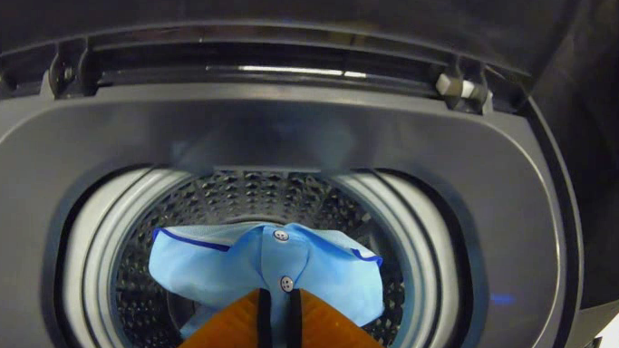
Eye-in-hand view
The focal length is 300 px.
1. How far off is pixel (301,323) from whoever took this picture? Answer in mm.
Roughly 104 mm from the viewpoint.
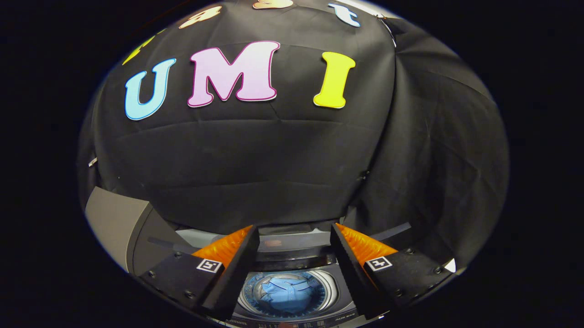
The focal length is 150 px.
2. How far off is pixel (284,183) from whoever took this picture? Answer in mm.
Roughly 741 mm from the viewpoint.
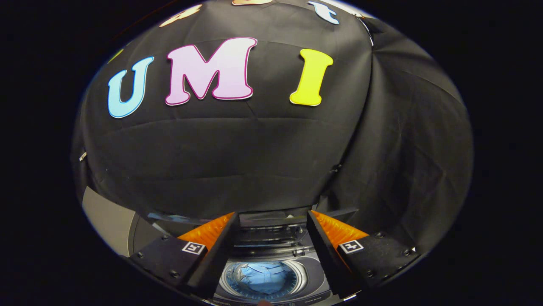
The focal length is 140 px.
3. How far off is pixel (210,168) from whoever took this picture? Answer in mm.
Roughly 616 mm from the viewpoint.
